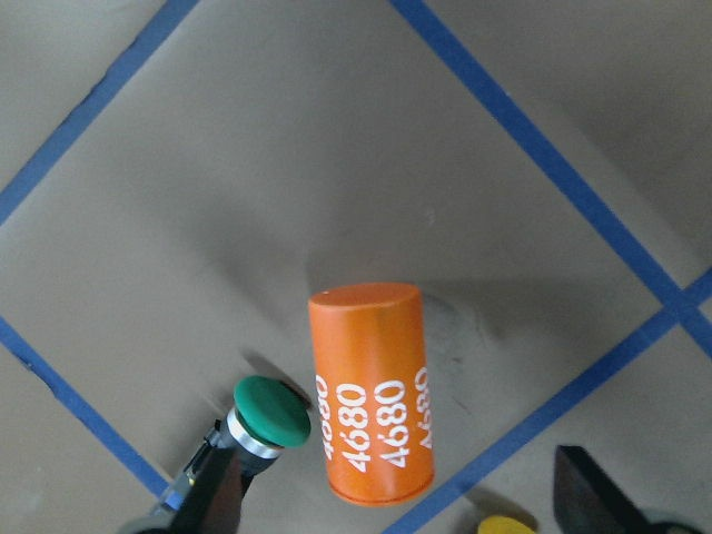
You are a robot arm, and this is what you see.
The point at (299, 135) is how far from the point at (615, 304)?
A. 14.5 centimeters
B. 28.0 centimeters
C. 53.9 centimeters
A

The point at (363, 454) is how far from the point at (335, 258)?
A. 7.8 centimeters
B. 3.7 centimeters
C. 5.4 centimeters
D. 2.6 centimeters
A

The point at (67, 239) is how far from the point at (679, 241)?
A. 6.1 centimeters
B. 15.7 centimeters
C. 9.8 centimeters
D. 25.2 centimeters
D

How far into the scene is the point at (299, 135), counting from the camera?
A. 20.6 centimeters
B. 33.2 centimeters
A

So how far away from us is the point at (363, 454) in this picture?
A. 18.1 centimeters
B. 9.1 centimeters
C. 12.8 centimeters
A

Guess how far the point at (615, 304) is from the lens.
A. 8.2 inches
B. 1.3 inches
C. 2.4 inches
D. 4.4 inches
A

